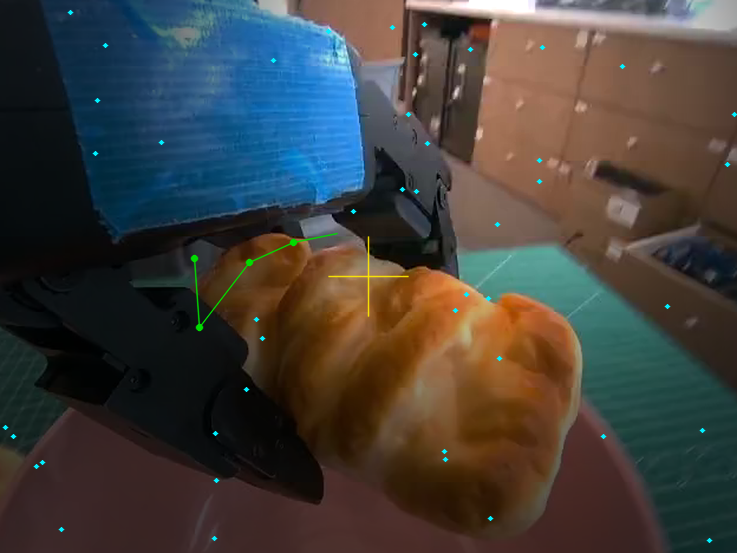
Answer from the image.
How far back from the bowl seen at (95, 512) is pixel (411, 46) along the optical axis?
2.73m
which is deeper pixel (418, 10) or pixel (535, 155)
Pixel (418, 10)
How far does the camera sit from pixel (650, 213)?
1.52m
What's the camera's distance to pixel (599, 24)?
1.76m
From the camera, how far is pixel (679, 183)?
1.57m
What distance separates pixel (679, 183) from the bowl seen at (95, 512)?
1.87m
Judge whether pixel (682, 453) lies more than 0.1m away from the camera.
Yes
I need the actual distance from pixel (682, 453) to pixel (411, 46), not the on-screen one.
3.03m
